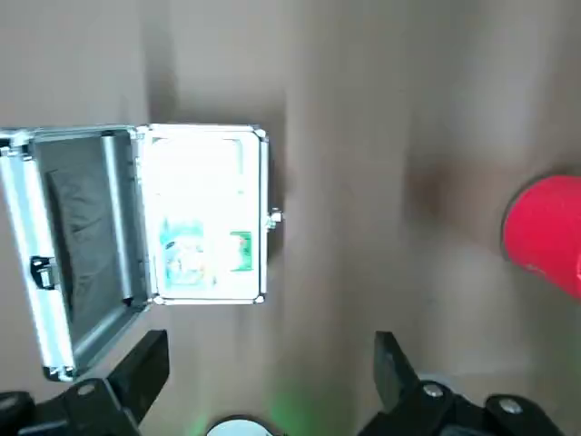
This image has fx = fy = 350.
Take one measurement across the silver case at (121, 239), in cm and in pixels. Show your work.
Physical span ≈ 30.5 cm
Endpoints: (18, 258), (280, 212)
Span in pixels = √((280 − 18)² + (258 − 212)²) = 266 px
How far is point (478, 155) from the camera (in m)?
0.606
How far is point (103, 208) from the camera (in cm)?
42.9
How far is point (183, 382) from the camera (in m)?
0.700
